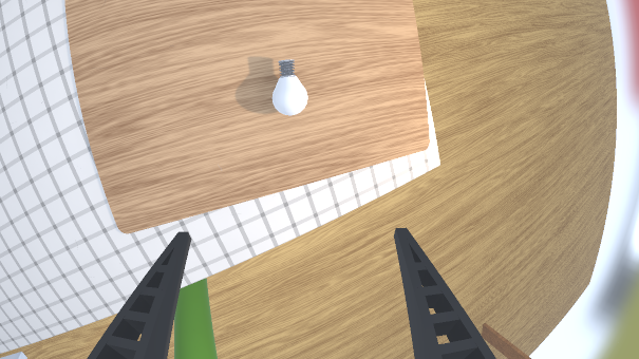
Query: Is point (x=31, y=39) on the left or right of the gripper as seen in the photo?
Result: left
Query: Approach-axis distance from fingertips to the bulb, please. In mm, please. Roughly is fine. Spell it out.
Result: one hundred ninety-four millimetres
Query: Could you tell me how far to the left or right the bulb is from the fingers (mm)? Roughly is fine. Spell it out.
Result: ten millimetres to the left
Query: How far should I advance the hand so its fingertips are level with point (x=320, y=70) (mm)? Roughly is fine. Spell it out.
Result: two hundred forty-six millimetres
